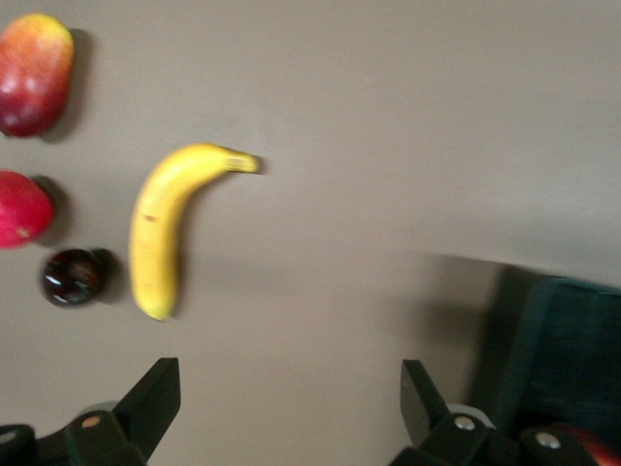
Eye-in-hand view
Query: If someone pokes the left side of the apple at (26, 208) from the camera's perspective, does it slide closer or farther with respect to the banana?
Result: Closer
Query: If this image were mirrored left-to-right, would the banana then be to the right or left of the apple?
Result: Left
